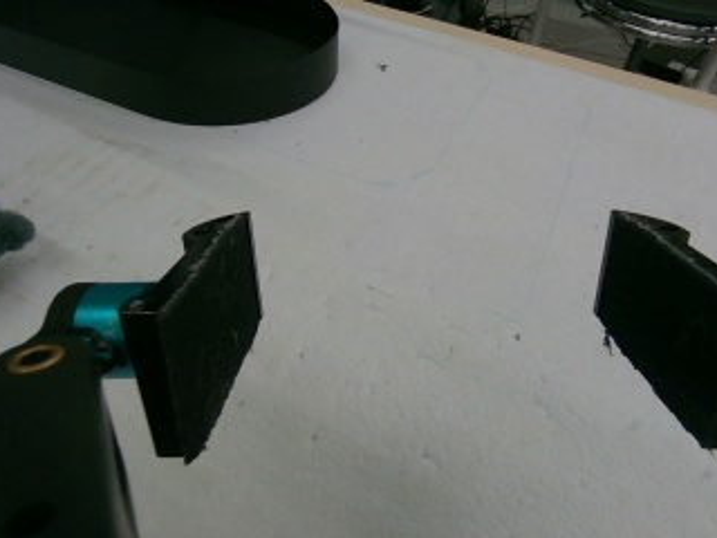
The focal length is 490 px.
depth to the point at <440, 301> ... 0.20 meters
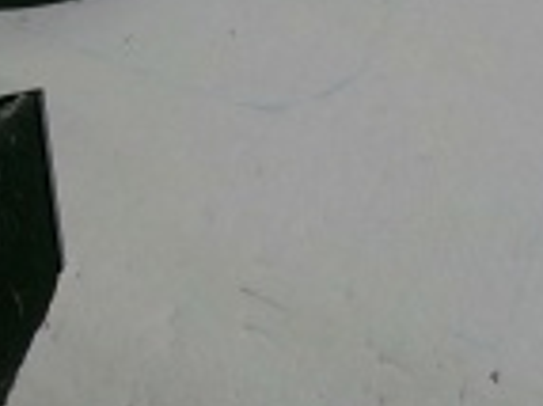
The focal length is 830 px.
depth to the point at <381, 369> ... 0.20 meters
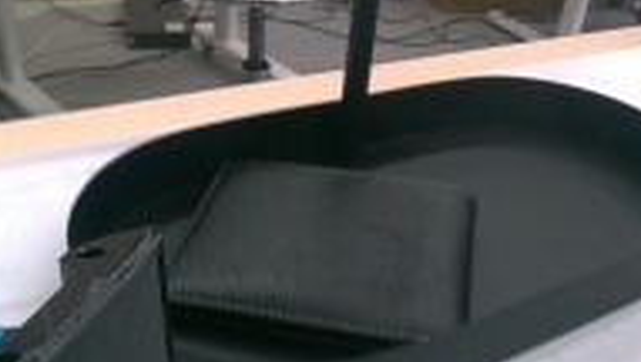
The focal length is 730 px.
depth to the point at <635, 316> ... 0.28 meters
